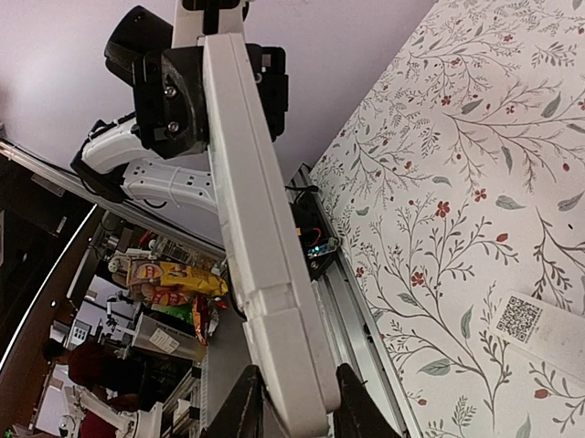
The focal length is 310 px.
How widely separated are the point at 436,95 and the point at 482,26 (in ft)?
0.462

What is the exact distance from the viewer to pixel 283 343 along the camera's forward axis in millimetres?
69

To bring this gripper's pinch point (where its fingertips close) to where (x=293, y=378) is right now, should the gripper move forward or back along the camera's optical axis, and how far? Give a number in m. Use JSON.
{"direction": "back", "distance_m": 0.027}

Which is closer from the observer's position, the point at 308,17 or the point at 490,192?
the point at 490,192

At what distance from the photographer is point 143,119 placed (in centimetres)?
18.4

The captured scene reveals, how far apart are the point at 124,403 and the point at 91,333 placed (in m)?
1.215

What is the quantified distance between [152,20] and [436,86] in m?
0.370

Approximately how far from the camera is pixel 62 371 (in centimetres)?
228.0

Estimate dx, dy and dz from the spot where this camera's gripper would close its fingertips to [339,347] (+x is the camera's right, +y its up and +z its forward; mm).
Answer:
(52, -99, 247)

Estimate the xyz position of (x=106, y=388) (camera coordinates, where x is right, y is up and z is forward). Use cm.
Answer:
(-154.8, -141.0, 199.2)

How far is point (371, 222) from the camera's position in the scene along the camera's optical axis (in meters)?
0.396

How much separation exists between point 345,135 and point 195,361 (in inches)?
25.44

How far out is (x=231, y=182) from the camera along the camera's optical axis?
0.269 feet

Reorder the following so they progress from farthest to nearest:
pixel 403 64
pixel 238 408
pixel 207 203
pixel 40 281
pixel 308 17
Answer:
pixel 40 281 > pixel 308 17 > pixel 403 64 > pixel 207 203 > pixel 238 408

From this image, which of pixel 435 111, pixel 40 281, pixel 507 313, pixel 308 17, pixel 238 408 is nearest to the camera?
pixel 238 408

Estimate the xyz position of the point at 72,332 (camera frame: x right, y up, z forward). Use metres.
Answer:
(-2.327, -1.209, 2.562)

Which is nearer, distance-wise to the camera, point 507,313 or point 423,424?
point 507,313

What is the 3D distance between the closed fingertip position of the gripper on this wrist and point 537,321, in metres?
0.171

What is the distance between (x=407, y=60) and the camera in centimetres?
48.6

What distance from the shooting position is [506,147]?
0.827 feet

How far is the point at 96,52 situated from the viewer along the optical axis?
48.2cm

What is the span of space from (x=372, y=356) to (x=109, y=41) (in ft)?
1.252

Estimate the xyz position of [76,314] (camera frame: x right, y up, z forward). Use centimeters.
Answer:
(-242.9, -107.9, 278.9)

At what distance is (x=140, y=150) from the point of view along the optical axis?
13.88 inches

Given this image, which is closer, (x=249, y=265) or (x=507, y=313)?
(x=249, y=265)

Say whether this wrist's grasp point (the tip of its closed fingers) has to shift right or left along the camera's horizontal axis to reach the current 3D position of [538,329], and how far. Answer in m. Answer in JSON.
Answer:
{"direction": "right", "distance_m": 0.158}

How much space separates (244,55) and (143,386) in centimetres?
271.1
